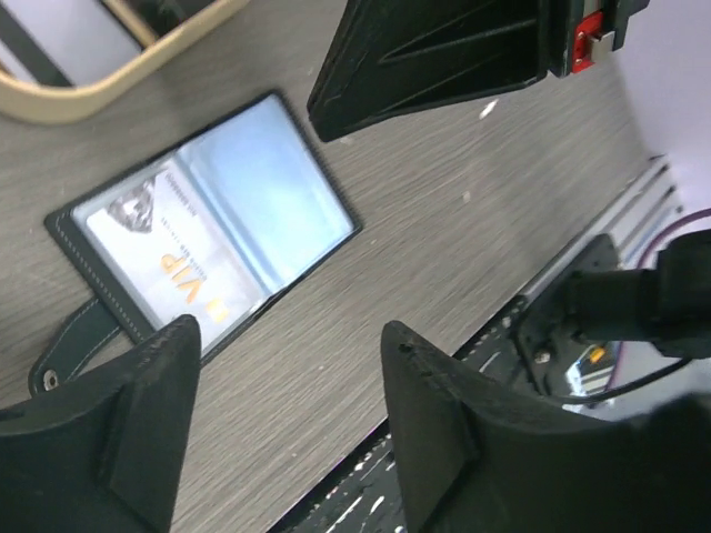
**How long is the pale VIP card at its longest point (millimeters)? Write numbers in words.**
Eighty-seven millimetres.

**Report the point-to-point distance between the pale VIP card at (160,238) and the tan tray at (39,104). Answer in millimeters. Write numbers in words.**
Seventy-eight millimetres.

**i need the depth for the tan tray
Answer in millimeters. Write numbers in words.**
One hundred ninety-four millimetres.

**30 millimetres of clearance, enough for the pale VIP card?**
No.

